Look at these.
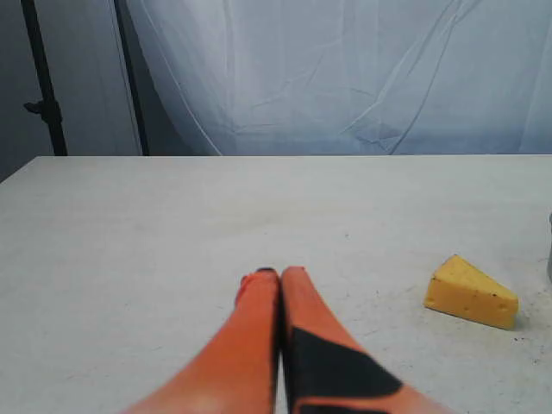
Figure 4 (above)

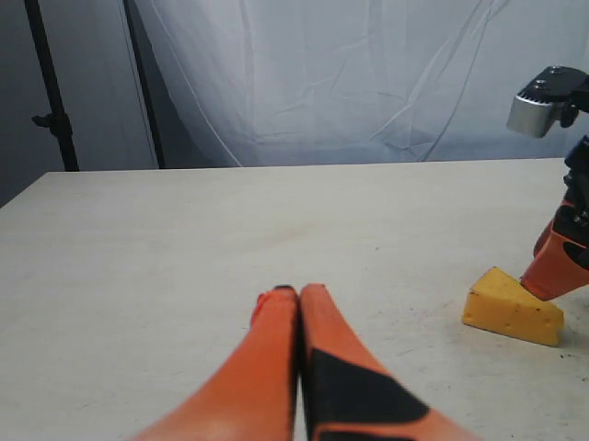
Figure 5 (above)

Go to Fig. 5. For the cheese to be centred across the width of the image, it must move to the left.
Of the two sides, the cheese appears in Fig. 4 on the right.
